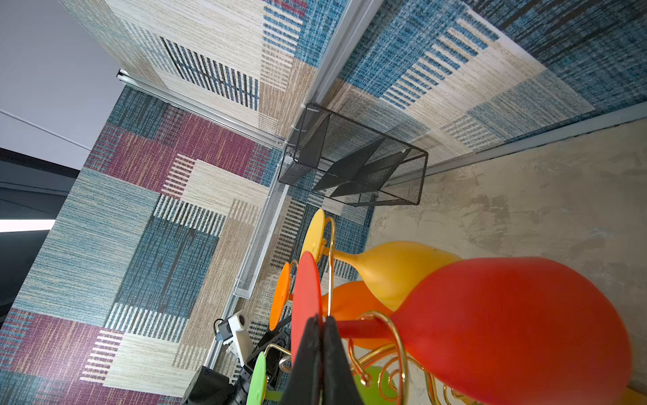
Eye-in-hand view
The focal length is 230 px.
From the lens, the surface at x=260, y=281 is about 31.8 in away.
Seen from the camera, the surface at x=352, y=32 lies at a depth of 11.0 in.
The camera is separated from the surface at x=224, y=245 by 30.8 in.
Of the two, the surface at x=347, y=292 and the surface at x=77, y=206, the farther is the surface at x=77, y=206.
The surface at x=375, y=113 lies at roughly 21.0 in from the camera.
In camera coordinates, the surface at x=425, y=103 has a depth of 17.8 in.
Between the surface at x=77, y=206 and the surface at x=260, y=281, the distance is 23.0 in.
